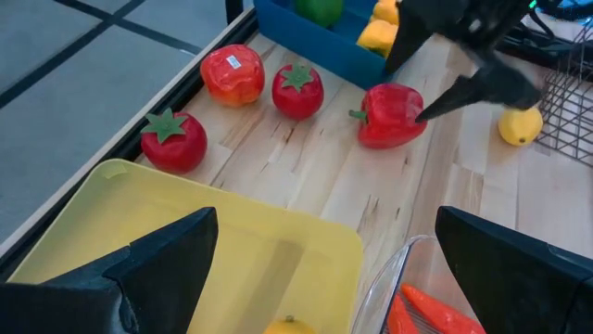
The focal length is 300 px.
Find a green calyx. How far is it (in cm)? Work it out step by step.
Pixel: (165, 124)
Edge pixels: (141, 132), (185, 120)
Apparent size = sqrt((185 - 141)^2 + (132 - 120)^2) = 46 px
True size ≈ 4.4 cm
Depth = focal length * true size / apparent size = 300 * 4.4 / 46 = 28.7 cm
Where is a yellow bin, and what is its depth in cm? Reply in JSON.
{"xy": [284, 272], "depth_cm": 30.7}
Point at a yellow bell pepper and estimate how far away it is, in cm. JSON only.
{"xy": [377, 36], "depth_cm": 41.7}
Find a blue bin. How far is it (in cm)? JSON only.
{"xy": [326, 45], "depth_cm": 42.9}
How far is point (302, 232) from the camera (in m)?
0.300
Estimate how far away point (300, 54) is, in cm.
47.7
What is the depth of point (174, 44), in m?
1.683
